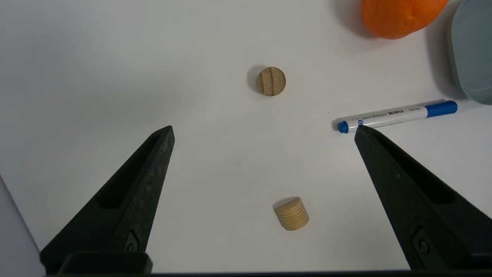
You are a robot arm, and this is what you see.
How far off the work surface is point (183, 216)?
0 mm
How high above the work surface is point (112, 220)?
240 mm
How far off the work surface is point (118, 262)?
254 mm
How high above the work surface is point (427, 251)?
239 mm
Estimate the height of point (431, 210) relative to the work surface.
239 mm
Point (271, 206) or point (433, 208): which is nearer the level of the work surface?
Point (271, 206)
